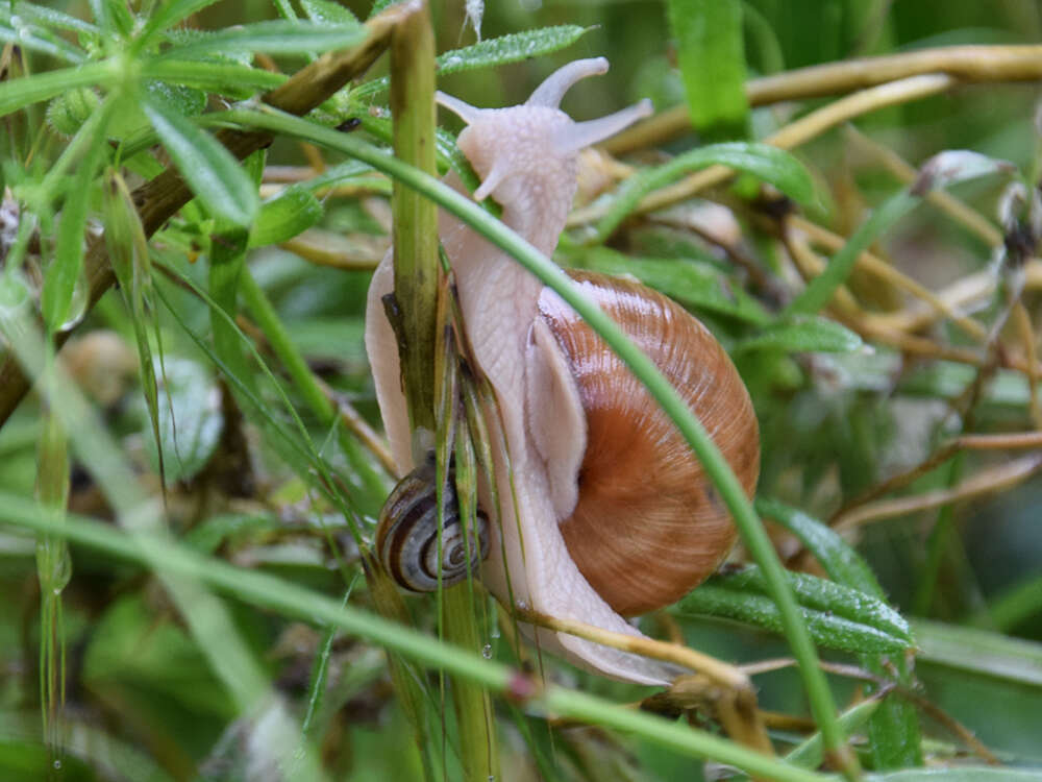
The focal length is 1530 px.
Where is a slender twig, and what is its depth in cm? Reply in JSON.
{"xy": [684, 688], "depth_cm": 15.1}
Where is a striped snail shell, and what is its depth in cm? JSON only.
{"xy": [422, 535], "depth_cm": 16.4}
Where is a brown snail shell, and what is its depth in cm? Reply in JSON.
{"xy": [645, 450], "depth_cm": 17.9}
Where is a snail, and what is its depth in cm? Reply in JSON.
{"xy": [574, 401], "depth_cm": 17.8}
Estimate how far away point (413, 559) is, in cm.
16.5
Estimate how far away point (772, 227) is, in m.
0.251
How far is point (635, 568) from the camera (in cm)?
18.0
